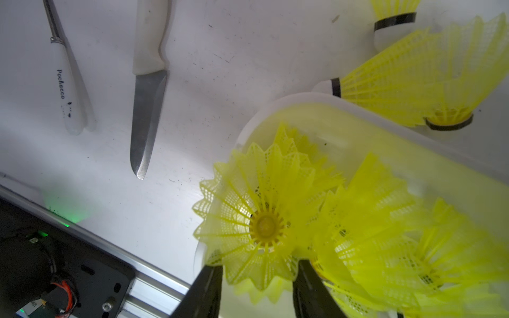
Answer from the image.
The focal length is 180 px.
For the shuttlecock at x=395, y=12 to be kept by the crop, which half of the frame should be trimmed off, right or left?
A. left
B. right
A

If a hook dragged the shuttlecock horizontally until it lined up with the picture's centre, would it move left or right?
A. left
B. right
A

